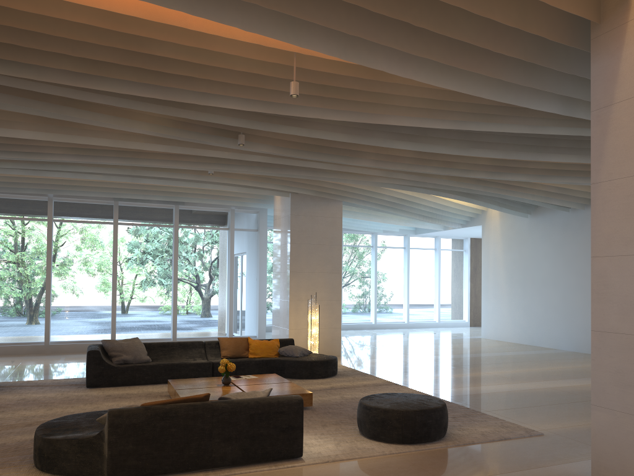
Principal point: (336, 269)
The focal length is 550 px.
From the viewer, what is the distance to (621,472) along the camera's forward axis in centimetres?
438

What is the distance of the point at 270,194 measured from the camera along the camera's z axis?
38.4 feet

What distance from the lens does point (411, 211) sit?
48.6 ft

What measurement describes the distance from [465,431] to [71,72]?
5.47 meters

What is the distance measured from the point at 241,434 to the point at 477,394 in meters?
4.52

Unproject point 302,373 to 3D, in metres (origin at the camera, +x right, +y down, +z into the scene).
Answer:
(-0.56, 1.73, 9.20)

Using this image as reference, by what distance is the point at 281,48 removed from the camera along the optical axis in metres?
5.39

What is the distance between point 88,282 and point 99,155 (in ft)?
16.6

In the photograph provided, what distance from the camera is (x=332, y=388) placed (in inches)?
334

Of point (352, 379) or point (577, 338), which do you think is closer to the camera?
point (352, 379)

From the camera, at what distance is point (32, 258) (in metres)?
12.4

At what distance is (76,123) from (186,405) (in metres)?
4.63

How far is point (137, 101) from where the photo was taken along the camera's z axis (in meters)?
6.00

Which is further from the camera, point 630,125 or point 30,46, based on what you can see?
point 30,46

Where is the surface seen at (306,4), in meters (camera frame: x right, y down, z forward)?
(-0.22, -1.98, 4.09)

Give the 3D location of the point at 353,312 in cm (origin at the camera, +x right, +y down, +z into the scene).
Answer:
(64, 153, 1981)

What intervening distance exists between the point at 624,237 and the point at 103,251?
11564 mm

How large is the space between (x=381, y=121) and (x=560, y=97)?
6.50 ft

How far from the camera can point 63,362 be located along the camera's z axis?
1098 cm

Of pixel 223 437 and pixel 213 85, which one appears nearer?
pixel 223 437

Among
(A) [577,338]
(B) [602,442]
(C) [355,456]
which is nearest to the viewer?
(B) [602,442]

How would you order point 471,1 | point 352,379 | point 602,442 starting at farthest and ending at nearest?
point 352,379 → point 602,442 → point 471,1

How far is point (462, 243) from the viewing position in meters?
21.8
